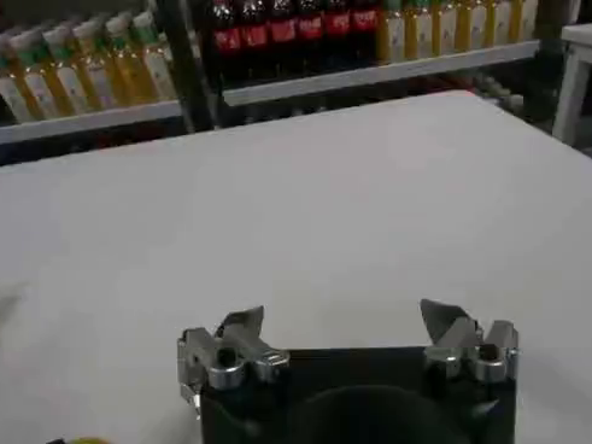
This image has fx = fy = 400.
Q1. Tell me how far it is between the surface at <396, 217> and the surface at <402, 338>. [centimeters] Round it. Just the number.
A1. 14

Q2. I need to know which of the surface at <309, 71> and the surface at <302, 316> is farther from the camera.
A2. surface at <309, 71>

Q3. which one closer to camera, the surface at <550, 385> or the surface at <402, 338>?
A3. surface at <550, 385>

Q4. What distance separates the surface at <396, 217> from the camera? [centimeters] Round it. Just the number.
A4. 36

